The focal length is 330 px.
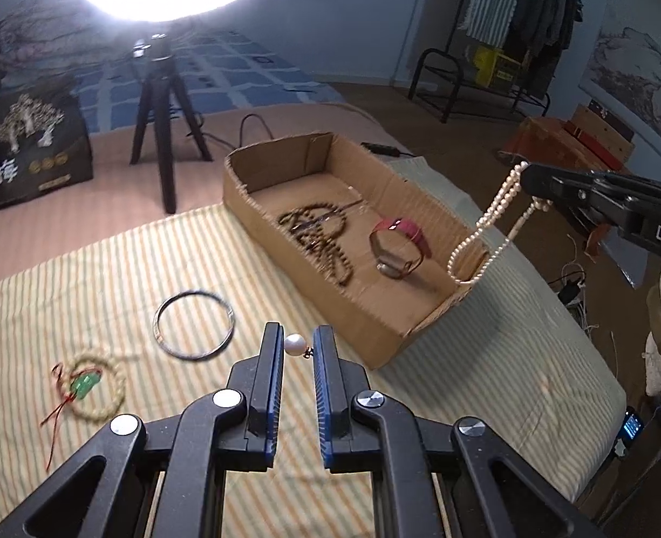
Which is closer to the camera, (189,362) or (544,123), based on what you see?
(189,362)

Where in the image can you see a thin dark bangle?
[195,323]

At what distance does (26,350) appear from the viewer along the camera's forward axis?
0.636 ft

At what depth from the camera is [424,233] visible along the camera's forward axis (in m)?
0.377

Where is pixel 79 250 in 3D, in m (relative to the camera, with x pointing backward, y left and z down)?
(-0.273, 0.259, -0.015)

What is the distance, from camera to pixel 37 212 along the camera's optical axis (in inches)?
11.48

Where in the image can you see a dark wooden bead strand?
(322, 239)

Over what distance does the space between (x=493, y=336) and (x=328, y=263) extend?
7.87 inches

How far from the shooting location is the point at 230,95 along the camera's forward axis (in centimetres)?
62.9

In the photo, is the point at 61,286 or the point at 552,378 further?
the point at 552,378

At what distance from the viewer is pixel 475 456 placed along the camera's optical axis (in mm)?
62

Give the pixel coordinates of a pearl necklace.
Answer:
(489, 228)

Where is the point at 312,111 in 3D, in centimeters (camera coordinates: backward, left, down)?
(-60.8, 3.0, -31.2)

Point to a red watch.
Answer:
(400,247)

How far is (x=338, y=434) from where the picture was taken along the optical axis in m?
0.076

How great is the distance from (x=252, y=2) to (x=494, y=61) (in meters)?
1.504

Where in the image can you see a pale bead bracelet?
(95, 384)

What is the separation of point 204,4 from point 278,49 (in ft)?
5.111

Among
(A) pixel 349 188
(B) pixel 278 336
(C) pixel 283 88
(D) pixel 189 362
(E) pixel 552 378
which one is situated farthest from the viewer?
(C) pixel 283 88

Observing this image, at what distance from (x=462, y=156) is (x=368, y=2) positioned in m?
1.068

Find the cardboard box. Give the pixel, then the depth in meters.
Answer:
(349,320), 0.258 meters

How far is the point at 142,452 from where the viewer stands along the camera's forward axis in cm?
6.1

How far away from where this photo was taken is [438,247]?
370mm
